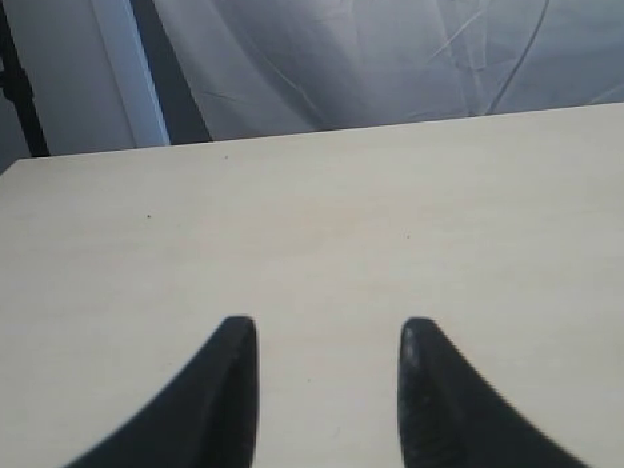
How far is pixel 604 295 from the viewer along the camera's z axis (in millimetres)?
408

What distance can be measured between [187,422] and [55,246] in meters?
0.513

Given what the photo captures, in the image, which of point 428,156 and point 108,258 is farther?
point 428,156

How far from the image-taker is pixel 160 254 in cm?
52.3

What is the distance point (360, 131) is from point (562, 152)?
7.89 inches

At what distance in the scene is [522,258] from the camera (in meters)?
0.451

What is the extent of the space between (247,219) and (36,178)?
0.271 metres

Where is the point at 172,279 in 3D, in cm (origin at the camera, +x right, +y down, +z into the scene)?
(-10.3, 3.3, 49.0)

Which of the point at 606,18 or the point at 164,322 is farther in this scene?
the point at 606,18

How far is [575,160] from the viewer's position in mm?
553

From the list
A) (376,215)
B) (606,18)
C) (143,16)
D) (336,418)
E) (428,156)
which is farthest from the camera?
(143,16)

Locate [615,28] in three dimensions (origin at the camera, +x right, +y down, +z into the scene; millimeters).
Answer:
(348, -236, 739)

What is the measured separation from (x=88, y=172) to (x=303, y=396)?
0.406 metres

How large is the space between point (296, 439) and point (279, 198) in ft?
0.865

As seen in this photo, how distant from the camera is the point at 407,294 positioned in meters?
0.436

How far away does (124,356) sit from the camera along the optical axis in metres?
0.425

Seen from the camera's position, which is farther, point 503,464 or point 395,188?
point 395,188

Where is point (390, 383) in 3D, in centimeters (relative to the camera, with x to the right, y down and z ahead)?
(4.4, 8.3, 37.3)

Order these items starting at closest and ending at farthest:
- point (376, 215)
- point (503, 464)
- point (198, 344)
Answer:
point (503, 464) → point (198, 344) → point (376, 215)

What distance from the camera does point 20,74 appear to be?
30.43 inches

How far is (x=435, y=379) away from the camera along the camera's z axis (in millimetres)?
94

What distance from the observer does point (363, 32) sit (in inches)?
30.94

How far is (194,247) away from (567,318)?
0.918 ft
